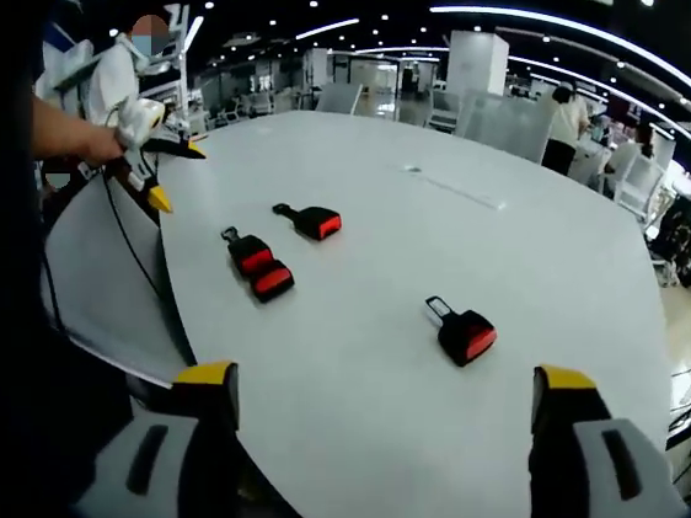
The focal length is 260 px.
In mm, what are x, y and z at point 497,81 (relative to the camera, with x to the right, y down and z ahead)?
(2807, -3436, 3514)

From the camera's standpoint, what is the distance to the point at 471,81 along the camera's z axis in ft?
11.938

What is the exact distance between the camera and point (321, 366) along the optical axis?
24.3 centimetres

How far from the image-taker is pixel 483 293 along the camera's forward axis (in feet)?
0.996

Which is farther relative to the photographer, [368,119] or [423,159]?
[368,119]

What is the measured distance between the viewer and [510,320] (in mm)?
265

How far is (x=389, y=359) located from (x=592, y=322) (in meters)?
0.302

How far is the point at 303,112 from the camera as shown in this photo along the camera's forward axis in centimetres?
174.6

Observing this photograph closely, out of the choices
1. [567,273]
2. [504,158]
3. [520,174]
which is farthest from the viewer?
[504,158]

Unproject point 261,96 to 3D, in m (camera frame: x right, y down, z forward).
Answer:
(-2.235, -4.038, 5.419)

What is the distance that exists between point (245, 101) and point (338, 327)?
23.290 feet

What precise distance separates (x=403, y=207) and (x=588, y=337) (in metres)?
0.393

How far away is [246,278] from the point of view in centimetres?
34.0

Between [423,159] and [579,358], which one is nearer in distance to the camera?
[579,358]

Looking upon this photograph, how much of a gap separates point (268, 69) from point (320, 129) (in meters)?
7.113

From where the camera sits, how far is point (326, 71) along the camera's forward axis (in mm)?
6072

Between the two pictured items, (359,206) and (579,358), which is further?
(359,206)

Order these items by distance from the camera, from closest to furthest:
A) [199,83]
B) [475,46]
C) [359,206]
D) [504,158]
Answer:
[359,206] < [504,158] < [475,46] < [199,83]

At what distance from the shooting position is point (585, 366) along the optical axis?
0.192 metres

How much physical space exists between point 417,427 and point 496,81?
5548 mm

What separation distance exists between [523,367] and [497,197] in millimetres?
443

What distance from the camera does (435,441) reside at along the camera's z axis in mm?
174

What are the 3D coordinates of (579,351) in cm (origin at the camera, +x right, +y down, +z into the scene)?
(28.5, 11.8, 21.0)
